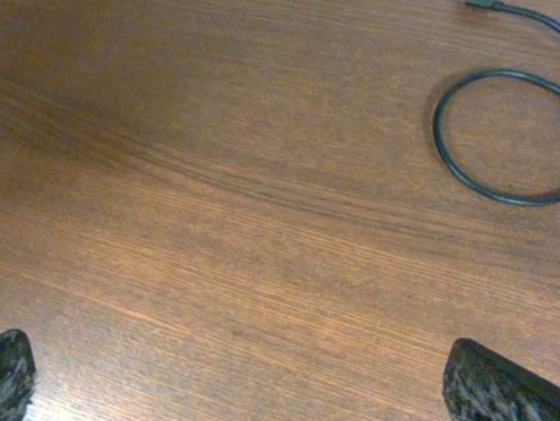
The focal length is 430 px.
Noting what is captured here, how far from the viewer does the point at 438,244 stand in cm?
30.6

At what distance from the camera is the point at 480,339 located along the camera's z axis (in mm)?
284

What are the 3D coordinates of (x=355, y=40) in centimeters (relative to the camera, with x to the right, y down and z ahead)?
(6.4, -14.5, 36.9)

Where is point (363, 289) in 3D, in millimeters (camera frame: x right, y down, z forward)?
(56, 54, 299)

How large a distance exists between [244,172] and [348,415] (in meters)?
0.18

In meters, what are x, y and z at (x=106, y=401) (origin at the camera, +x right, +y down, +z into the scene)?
(-0.119, 0.131, 0.285)

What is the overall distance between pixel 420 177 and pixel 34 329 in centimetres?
30.8

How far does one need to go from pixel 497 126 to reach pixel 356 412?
23.1cm

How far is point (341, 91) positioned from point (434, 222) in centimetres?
12.7

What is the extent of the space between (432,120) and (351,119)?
0.06 m

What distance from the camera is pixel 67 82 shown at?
37.8 cm

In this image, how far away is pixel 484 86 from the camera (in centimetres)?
34.5

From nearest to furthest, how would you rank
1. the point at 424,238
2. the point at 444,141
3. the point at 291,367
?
1. the point at 291,367
2. the point at 424,238
3. the point at 444,141

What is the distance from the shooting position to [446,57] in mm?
357

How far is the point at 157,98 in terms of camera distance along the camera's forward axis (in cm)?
36.4

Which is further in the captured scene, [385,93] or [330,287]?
[385,93]

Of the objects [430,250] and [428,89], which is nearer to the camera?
[430,250]

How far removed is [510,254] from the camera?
0.986 ft

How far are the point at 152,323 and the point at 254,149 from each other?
0.503 ft

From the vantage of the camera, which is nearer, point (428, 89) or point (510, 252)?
point (510, 252)

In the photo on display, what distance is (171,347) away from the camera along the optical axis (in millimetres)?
294

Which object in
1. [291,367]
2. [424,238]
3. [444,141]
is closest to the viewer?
[291,367]

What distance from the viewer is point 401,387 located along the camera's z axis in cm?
27.8
